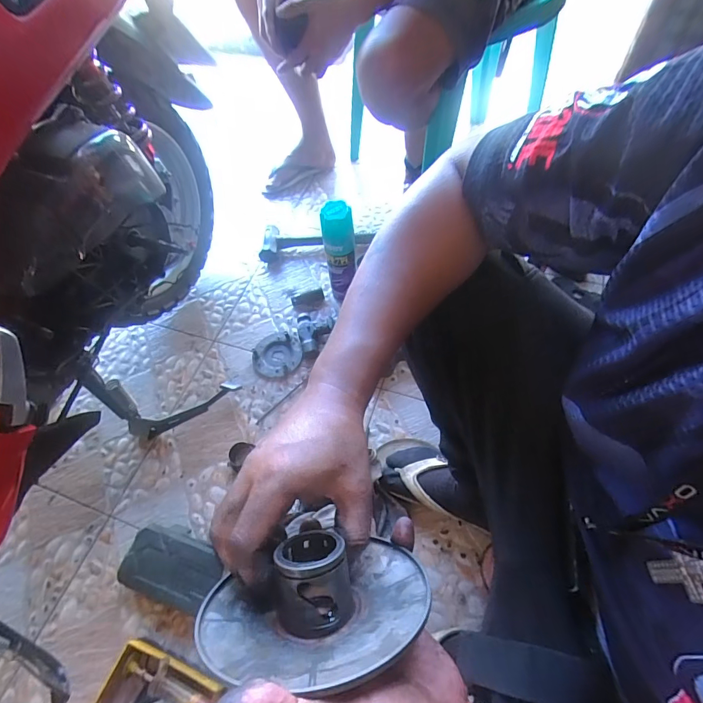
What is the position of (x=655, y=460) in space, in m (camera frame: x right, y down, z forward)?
(0.184, 0.066, 0.246)

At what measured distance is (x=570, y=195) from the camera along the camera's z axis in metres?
0.26

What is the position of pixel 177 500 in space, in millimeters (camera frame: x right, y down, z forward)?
(-330, 282, 751)

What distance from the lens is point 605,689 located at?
256 millimetres

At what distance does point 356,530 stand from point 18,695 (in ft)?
2.47

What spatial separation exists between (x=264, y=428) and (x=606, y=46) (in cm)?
116.0

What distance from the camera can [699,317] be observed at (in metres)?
0.20

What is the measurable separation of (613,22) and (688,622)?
1.19 meters

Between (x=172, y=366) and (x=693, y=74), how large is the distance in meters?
0.93

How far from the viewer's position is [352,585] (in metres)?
0.26

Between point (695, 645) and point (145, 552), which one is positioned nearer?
point (695, 645)

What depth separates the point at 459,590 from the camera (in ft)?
2.10

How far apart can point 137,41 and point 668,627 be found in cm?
100.4

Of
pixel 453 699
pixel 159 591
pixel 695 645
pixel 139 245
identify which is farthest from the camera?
pixel 139 245

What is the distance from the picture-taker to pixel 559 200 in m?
0.27

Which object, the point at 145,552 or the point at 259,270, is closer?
the point at 145,552

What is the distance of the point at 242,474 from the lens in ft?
0.86

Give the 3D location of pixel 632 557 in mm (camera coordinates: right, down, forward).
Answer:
(188, 139, 272)

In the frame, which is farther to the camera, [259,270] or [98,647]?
[259,270]

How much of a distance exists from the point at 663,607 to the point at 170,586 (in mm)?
639

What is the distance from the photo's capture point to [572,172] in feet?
0.82

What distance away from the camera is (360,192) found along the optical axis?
4.088 ft

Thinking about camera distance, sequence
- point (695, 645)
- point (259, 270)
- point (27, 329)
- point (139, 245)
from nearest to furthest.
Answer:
1. point (695, 645)
2. point (27, 329)
3. point (139, 245)
4. point (259, 270)
